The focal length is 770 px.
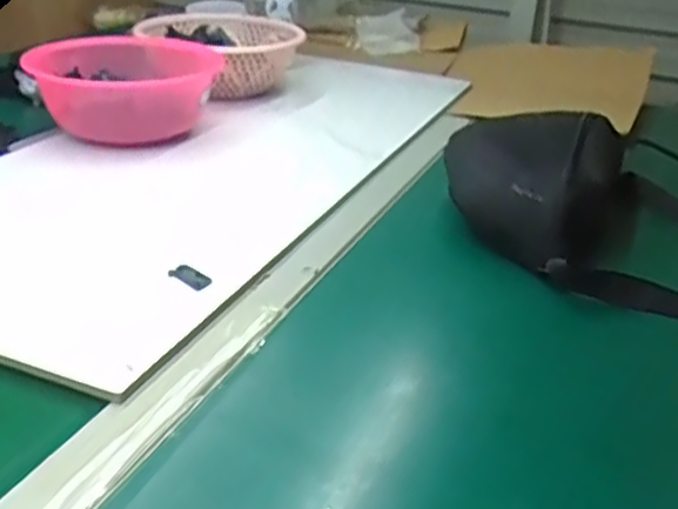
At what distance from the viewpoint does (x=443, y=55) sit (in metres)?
1.158

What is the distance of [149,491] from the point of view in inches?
14.69

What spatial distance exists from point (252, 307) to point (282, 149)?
32.4cm

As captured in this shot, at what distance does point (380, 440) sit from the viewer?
1.368 feet

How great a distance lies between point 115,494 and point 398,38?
94.5cm

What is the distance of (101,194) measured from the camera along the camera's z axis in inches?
28.75

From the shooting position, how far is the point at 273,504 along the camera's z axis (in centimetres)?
37.2

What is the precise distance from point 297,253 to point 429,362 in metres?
0.140

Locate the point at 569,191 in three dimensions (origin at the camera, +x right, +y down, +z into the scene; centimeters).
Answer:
(17.7, -4.9, 58.5)

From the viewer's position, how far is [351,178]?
0.719 meters

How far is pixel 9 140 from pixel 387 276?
0.431m

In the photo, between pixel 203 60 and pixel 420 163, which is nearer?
pixel 420 163

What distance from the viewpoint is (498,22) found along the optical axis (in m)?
1.163

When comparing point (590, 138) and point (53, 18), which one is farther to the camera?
point (53, 18)

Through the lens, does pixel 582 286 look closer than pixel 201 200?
Yes

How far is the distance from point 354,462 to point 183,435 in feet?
0.301

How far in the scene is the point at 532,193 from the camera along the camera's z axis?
597 millimetres

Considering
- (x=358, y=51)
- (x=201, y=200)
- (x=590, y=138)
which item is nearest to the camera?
(x=590, y=138)

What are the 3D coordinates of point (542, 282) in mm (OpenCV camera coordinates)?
(152, 21, 572)

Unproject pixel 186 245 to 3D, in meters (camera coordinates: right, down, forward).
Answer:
(-0.129, -0.008, 0.651)

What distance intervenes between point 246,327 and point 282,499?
0.498 feet

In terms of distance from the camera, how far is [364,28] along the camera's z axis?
1198 mm

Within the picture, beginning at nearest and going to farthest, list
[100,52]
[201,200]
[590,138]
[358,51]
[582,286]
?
[582,286]
[590,138]
[201,200]
[100,52]
[358,51]
